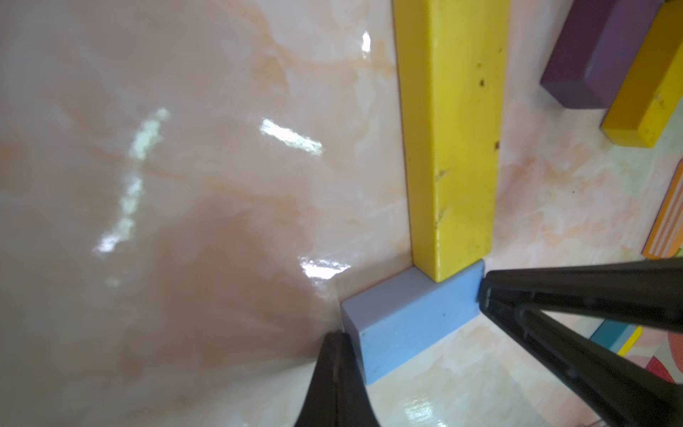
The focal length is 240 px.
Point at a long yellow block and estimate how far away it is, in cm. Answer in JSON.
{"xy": [451, 34], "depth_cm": 6.0}
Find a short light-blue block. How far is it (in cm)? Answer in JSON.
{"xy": [397, 317], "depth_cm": 8.2}
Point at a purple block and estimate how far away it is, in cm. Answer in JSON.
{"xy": [605, 29], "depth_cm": 8.4}
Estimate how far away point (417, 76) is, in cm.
6.5
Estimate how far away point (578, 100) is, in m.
0.101
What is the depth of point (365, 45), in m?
0.065
